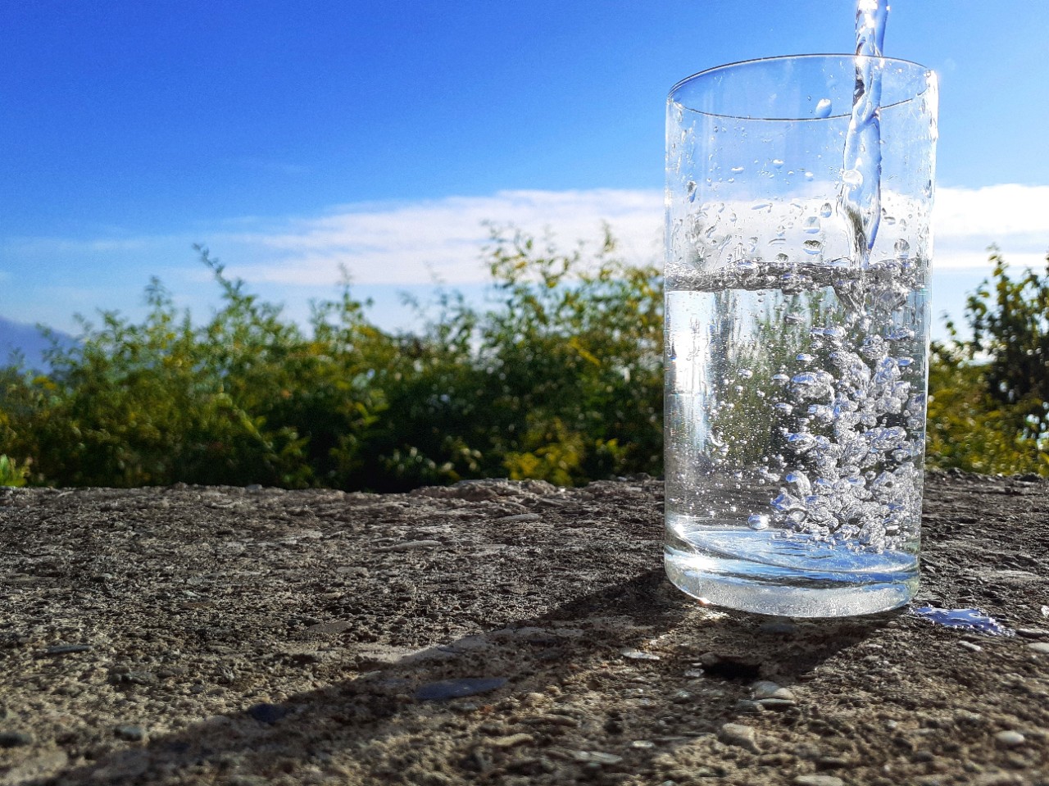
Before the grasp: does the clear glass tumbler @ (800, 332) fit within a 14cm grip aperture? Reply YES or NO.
YES.
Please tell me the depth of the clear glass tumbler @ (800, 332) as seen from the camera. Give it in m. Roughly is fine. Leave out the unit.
0.32
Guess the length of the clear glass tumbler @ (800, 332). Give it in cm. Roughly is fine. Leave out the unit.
13
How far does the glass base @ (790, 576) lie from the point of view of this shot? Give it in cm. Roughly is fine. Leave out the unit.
32
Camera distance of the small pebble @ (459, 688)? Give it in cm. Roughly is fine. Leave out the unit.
28
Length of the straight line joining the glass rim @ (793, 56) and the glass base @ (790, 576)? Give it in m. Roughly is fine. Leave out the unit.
0.12
